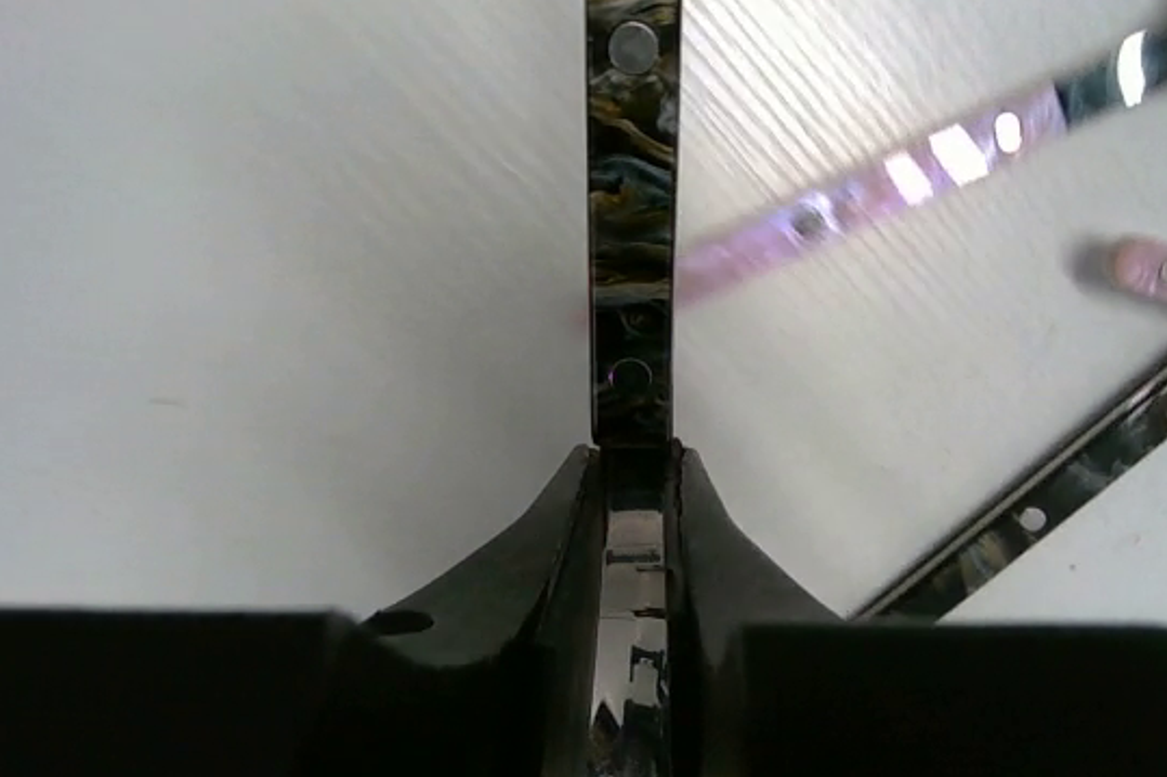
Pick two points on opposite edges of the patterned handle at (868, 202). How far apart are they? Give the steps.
Real size ≈ 1.3 cm
Edges: (855, 171), (877, 222)
Size in pixels = √((877 - 855)² + (222 - 171)²) = 56 px
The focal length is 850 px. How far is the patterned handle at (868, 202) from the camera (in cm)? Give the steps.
Distance = focal length · real size / size in pixels = 850 · 1.3 / 56 = 19.7 cm
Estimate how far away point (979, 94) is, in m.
0.190
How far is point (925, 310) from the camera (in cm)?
20.2
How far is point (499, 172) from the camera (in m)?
0.192
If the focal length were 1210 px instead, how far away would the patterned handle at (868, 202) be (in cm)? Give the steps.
Distance = focal length · real size / size in pixels = 1210 · 1.3 / 56 = 28.1 cm
